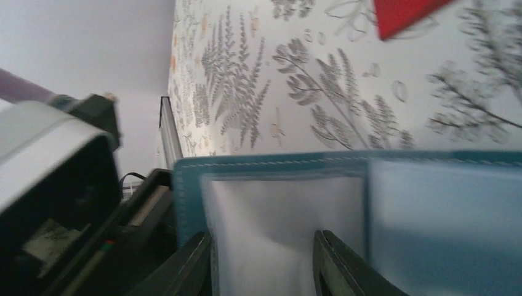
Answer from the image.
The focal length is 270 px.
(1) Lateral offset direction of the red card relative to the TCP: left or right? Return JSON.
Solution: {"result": "right"}
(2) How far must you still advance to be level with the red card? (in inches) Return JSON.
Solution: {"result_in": 0.9}
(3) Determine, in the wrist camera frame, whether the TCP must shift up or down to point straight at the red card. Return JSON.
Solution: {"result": "up"}
